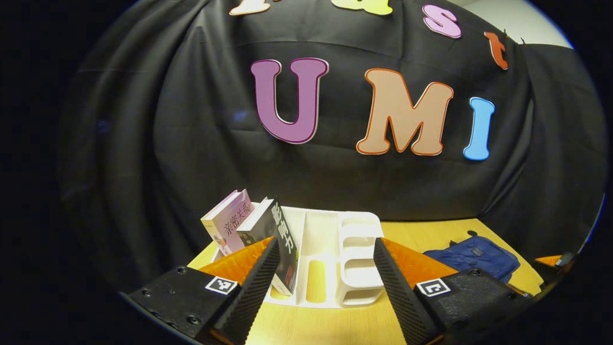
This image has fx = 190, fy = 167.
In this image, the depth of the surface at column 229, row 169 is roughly 61.2 centimetres.
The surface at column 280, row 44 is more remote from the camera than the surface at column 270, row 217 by 5.6 centimetres.
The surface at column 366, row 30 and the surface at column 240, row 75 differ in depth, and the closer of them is the surface at column 366, row 30.
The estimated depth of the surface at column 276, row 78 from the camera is 46.8 centimetres.
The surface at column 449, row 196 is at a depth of 54.6 centimetres.
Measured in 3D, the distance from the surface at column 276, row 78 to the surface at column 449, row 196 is 75.1 centimetres.
